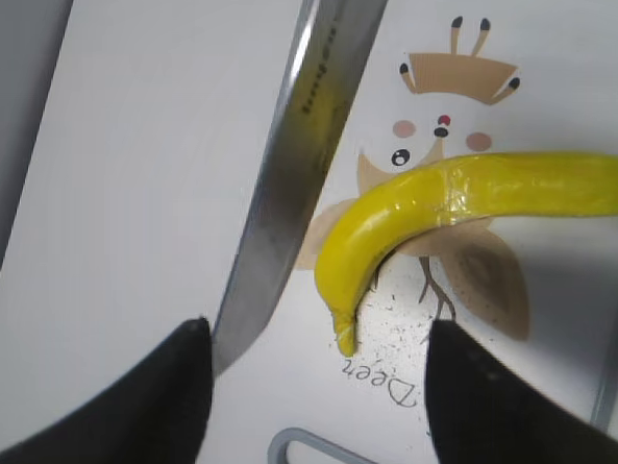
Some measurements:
depth of the point at (611,350) ... 0.259m
depth of the banana @ (441,201) ... 0.265m
depth of the point at (205,459) ... 0.351m
depth of the point at (521,437) ... 0.075m
depth of the point at (443,133) ... 0.294m
depth of the point at (518,210) ... 0.254m
viewer distance to the point at (265,54) ... 0.346m
viewer distance to the point at (304,39) ... 0.330m
